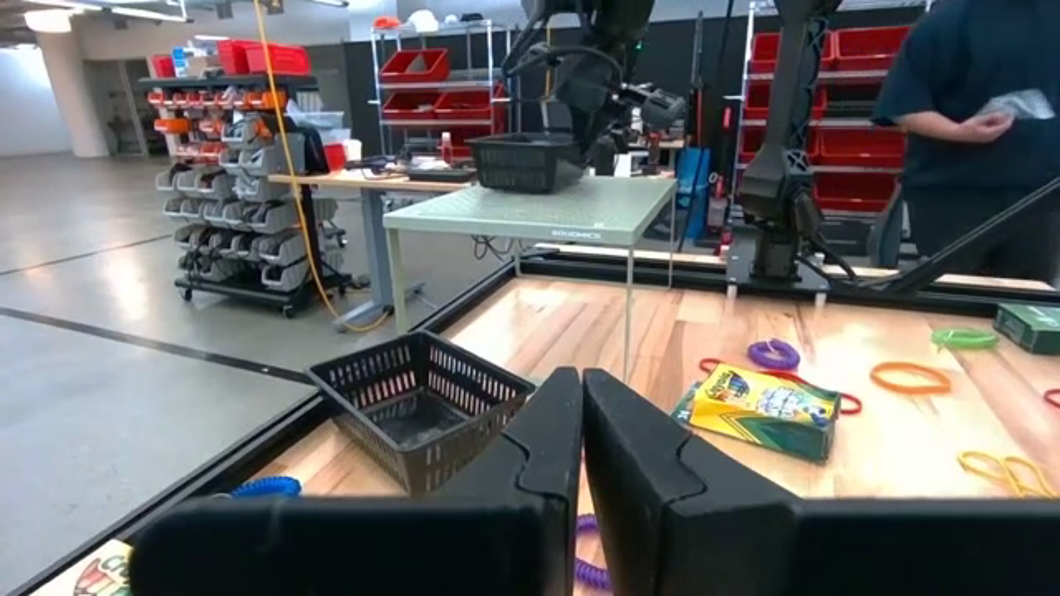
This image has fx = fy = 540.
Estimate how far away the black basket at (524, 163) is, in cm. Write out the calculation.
True size ≈ 12.2 cm
Edges: (476, 163), (580, 163)
Size in the image = 580 − 476 = 104 px
Depth = focal length × true size / size in the image = 540 × 12.2 / 104 = 63.3 cm
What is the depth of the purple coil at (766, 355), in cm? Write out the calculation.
True size ≈ 5.0 cm
Edges: (747, 355), (799, 355)
Size in the image = 799 − 747 = 52 px
Depth = focal length × true size / size in the image = 540 × 5.0 / 52 = 51.9 cm
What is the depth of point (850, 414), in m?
0.441
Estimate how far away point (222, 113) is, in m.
2.663
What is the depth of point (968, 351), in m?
0.546
